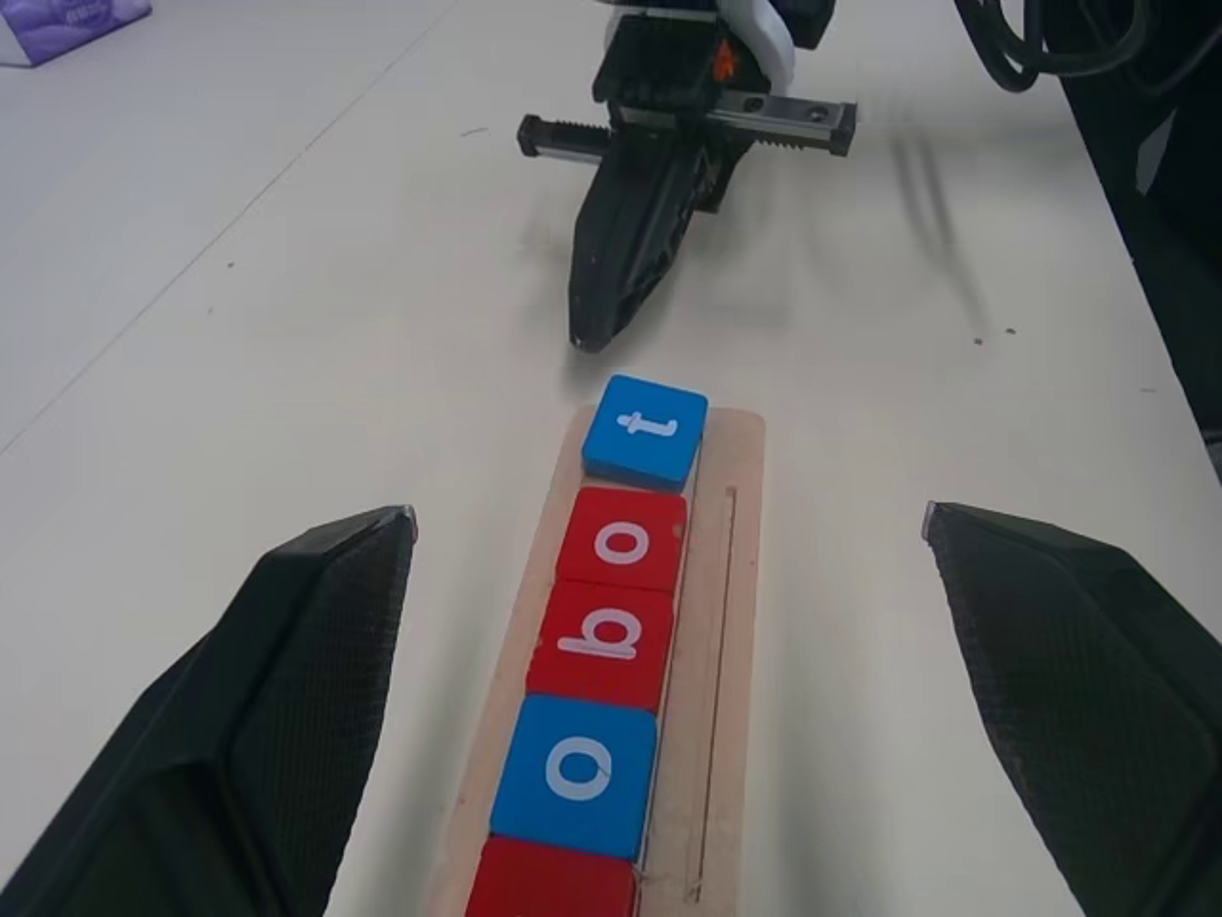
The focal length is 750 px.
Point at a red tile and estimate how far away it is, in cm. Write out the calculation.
Pixel: (524, 879)
Edges: (476, 876), (632, 876)
Size in pixels = 632 - 476 = 156 px
Actual size: about 3.2 cm
Distance from the camera = focal length * actual size / size in pixels = 750 * 3.2 / 156 = 15.4 cm
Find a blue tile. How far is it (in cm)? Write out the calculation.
Pixel: (579, 765)
Edges: (562, 847), (590, 701)
Size in pixels = sqrt((590 - 562)^2 + (847 - 701)^2) = 149 px
Actual size: about 3.2 cm
Distance from the camera = focal length * actual size / size in pixels = 750 * 3.2 / 149 = 16.1 cm
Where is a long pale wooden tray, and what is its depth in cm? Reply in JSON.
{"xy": [694, 835], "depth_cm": 16.2}
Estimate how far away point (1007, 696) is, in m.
0.084
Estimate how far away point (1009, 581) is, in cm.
8.4
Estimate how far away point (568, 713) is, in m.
0.173
